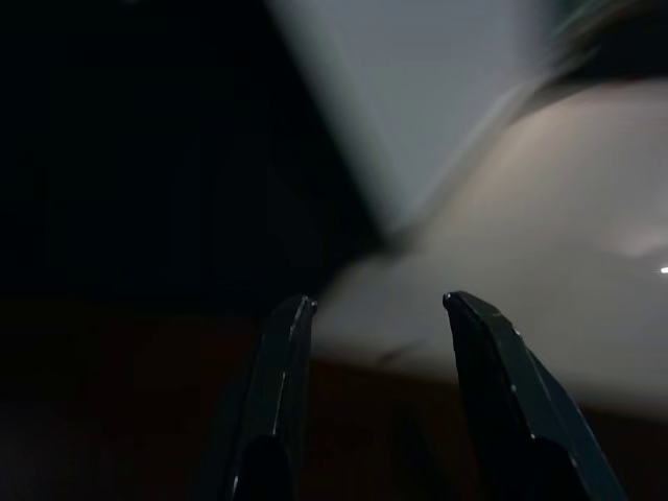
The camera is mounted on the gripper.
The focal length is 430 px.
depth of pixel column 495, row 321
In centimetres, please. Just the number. 8.8
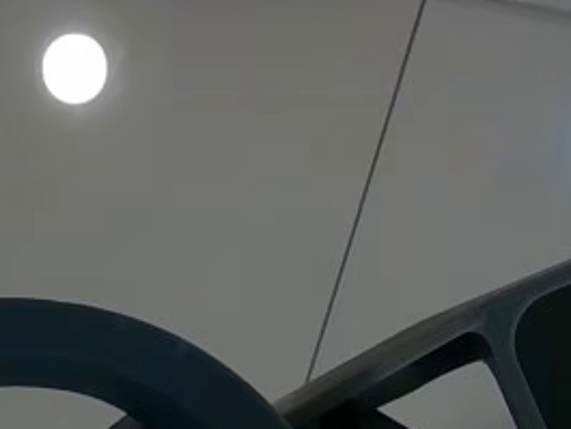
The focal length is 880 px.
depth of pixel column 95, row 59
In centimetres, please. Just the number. 61.7
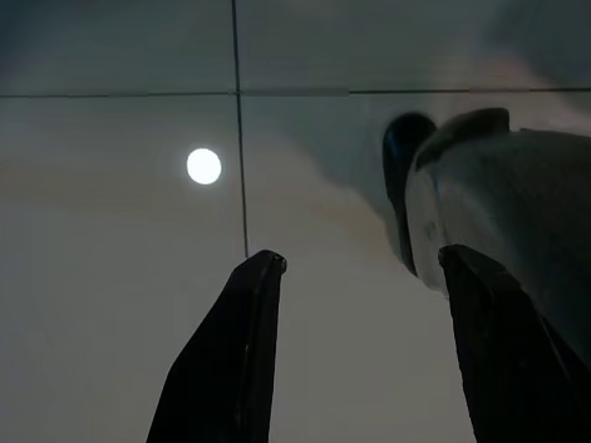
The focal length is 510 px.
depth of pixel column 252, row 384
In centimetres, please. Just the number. 7.4
